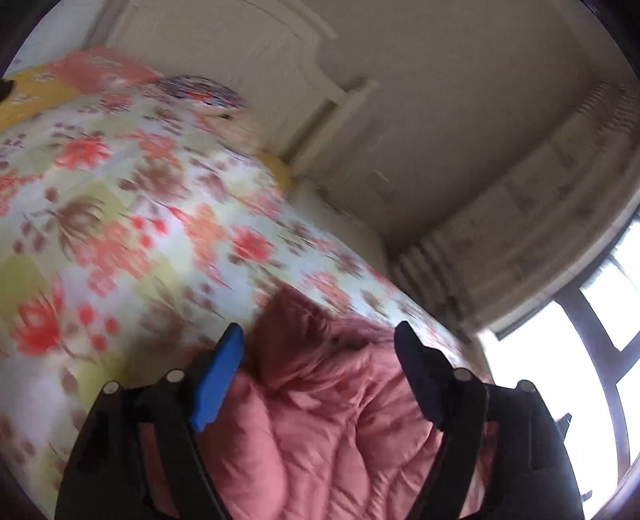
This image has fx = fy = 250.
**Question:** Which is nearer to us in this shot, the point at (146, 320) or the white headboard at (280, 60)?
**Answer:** The point at (146, 320)

